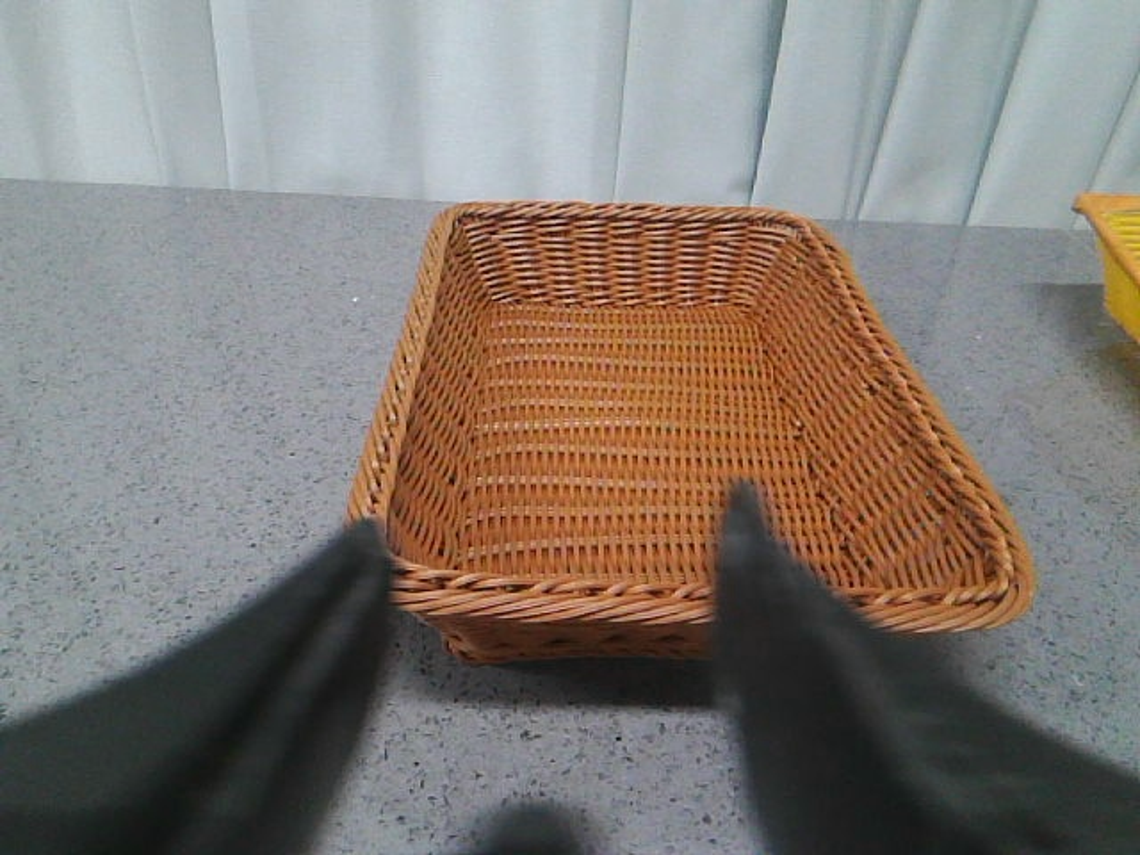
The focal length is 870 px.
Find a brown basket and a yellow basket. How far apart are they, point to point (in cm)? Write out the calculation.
Brown basket: at (602, 364), depth ≈ 50.6 cm
Yellow basket: at (1114, 214), depth ≈ 56.9 cm
Difference across the image ≈ 34.6 cm
Depth difference = 56.9 - 50.6 = 6.3 cm
Distance = sqrt(difference across the image^2 + depth difference^2) = sqrt(34.6^2 + 6.3^2) = 35.2 cm
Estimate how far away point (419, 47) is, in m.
0.664
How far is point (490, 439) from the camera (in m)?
0.438
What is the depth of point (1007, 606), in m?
0.291
